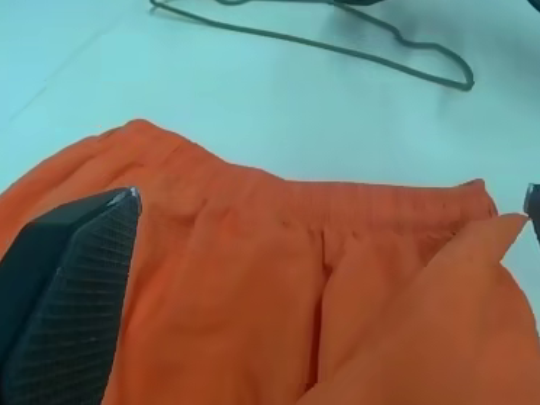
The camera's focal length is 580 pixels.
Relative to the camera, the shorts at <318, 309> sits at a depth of 10.2 in.
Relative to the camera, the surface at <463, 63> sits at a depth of 16.9 in.
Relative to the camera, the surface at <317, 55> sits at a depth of 17.2 in.
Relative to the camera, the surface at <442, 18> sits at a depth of 18.8 in.
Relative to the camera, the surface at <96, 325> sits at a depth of 3.3 in.
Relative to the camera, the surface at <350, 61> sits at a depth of 17.1 in.
